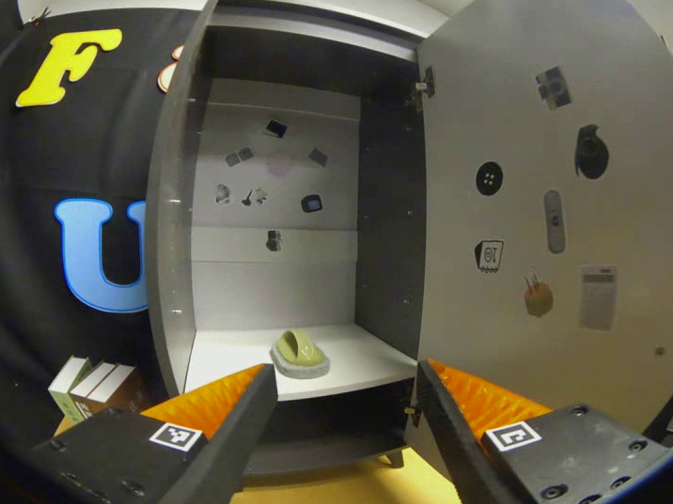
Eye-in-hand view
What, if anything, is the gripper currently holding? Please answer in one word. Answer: Nothing
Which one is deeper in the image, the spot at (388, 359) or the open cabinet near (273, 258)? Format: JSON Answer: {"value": "open cabinet near (273, 258)"}
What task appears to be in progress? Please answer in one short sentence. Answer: The gripper appears to be placing a green slipper-like item in an open cabinet or retrieving it.
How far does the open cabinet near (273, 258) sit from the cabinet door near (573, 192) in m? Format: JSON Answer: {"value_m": 0.553}
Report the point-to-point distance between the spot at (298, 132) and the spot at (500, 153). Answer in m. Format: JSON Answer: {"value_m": 0.473}
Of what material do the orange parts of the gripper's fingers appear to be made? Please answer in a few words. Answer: Flexible plastic or rubber
